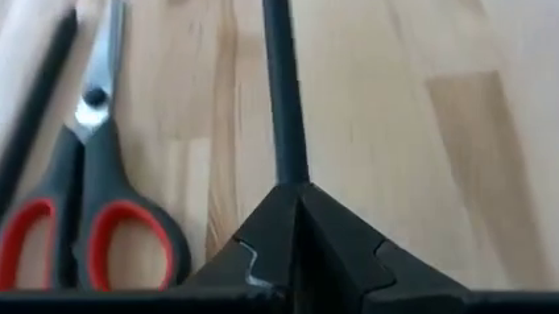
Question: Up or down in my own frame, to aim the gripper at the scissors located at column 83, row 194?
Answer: Down.

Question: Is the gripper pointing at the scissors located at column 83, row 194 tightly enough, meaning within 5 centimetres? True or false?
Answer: False.

